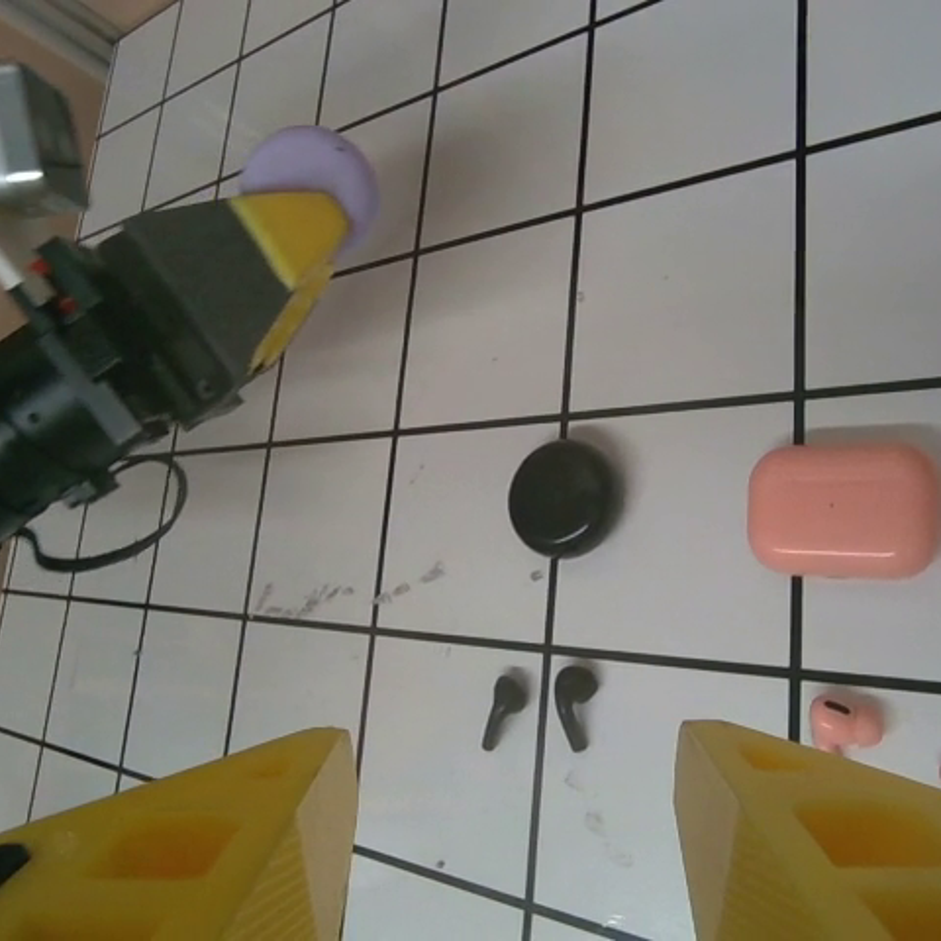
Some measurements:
Suppose a calibration error shifted a marker from the small salmon-pink earbud at <843, 720> to the lilac blob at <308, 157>. In which direction is the shift, right or left? Answer: left
If the small salmon-pink earbud at <843, 720> stays put and the lilac blob is nudged so they separate, which way is the lilac blob nudged, right or left, as the camera sees it? Answer: left
